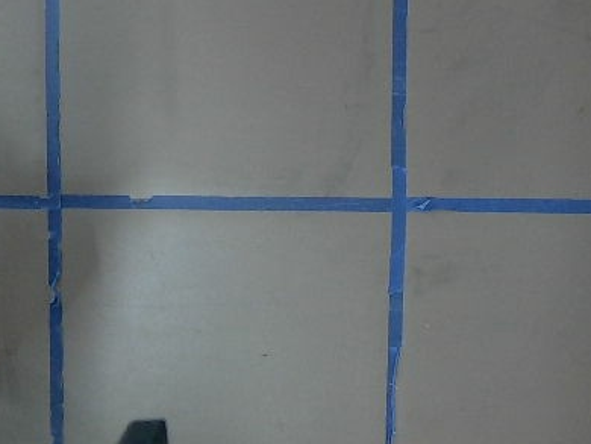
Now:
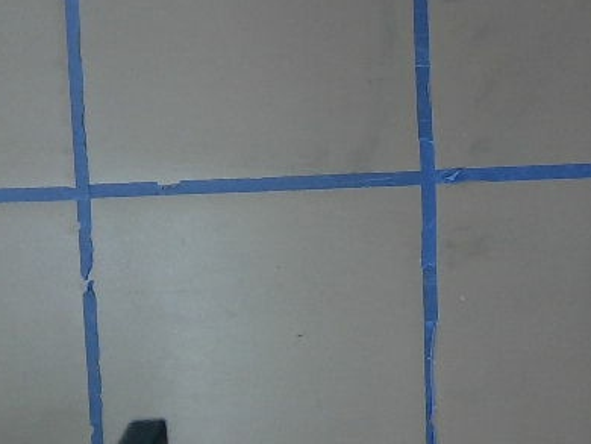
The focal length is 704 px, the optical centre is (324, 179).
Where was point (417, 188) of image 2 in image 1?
[388, 215]
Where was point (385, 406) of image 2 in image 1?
[346, 429]
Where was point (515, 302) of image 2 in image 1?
[479, 331]
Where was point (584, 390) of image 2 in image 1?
[542, 421]
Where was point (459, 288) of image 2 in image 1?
[425, 315]
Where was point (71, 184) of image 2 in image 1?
[44, 193]
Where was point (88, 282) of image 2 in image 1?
[56, 293]
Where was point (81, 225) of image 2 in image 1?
[51, 234]
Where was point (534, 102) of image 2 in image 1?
[506, 136]
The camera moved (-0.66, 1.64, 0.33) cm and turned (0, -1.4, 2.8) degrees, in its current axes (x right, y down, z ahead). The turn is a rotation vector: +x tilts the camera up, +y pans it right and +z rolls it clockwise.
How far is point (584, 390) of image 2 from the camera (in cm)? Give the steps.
In image 1: (542, 421)
Lens distortion: small
Corrected for the turn = (542, 421) rotated by (0, 1.4, -2.8) degrees = (573, 412)
Shift in y = 412 - 390 = 22 px
Pixels from centre = 412 - 179 = 233 px
Depth = (focal length * move down - pixels from centre * move ahead) / shift = (704 * 1.64 - 233 * 0.33) / 22 = (1154.56 - 76.89) / 22 = 1077.67 / 22 = 49.0 cm
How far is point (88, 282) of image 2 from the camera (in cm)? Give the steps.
In image 1: (56, 293)
Lens distortion: small
Corrected for the turn = (56, 293) rotated by (0, 1.4, -2.8) degrees = (81, 304)
Shift in y = 304 - 282 = 22 px
Pixels from centre = 304 - 179 = 125 px
Depth = (focal length * move down - pixels from centre * move ahead) / shift = (704 * 1.64 - 125 * 0.33) / 22 = (1154.56 - 41.25) / 22 = 1113.31 / 22 = 50.6 cm
